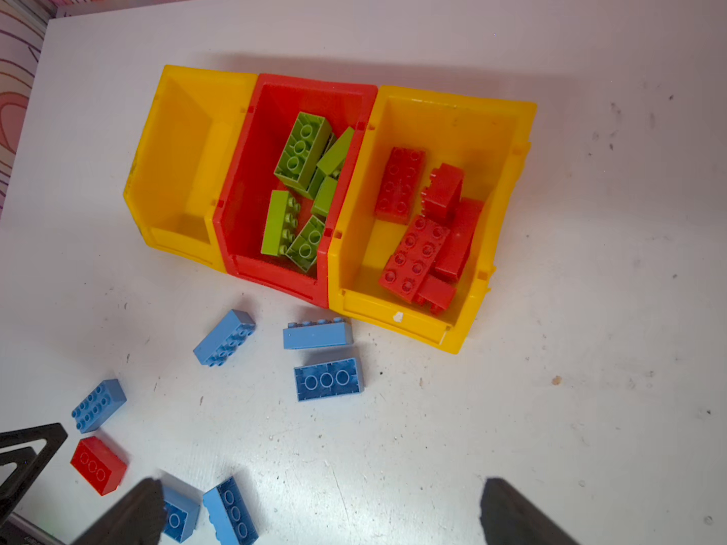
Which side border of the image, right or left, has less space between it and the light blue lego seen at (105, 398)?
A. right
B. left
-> B
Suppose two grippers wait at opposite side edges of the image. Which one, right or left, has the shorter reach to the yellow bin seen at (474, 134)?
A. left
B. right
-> B
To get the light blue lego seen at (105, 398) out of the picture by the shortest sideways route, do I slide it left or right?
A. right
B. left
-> B
